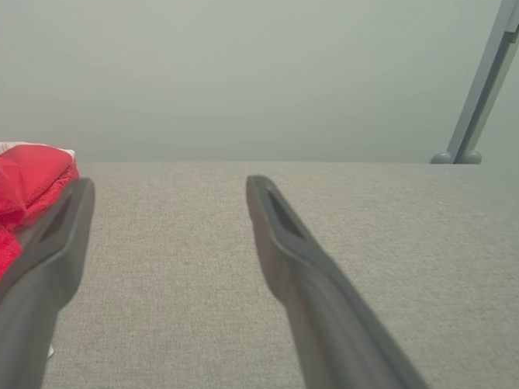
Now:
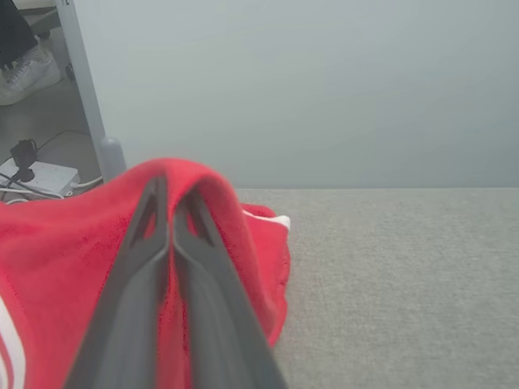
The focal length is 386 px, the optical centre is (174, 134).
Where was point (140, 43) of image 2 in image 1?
[17, 62]
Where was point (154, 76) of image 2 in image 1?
[28, 88]
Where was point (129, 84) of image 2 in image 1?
[8, 94]
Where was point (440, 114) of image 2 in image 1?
[237, 127]
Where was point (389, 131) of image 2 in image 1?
[205, 139]
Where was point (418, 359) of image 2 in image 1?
[134, 221]
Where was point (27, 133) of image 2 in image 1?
out of view
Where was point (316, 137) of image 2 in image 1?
[154, 142]
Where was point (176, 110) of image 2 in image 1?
[46, 117]
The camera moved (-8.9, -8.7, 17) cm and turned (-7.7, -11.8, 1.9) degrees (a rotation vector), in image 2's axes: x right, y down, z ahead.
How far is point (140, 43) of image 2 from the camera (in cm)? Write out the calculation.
Match in image 1: (17, 62)
Lens distortion: small
Corrected for the turn = (17, 62) rotated by (7.7, 11.8, -1.9) degrees = (97, 16)
Parallax in x = 97 - 140 = -43 px
Pixels from centre = 97 - 174 = -77 px
Depth = (focal length × move right - pixels from centre × move ahead) / parallax = (386 × (-8.9) - (-77) × 17) / (-43) = (-3435.4 - (-1309)) / (-43) = -2126.4 / (-43) = 49.5 cm
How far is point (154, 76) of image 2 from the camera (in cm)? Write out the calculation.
Match in image 1: (28, 88)
Lens distortion: small
Corrected for the turn = (28, 88) rotated by (7.7, 11.8, -1.9) degrees = (109, 42)
Parallax in x = 109 - 154 = -45 px
Pixels from centre = 109 - 174 = -65 px
Depth = (focal length × move right - pixels from centre × move ahead) / parallax = (386 × (-8.9) - (-65) × 17) / (-45) = (-3435.4 - (-1105)) / (-45) = -2330.4 / (-45) = 51.8 cm
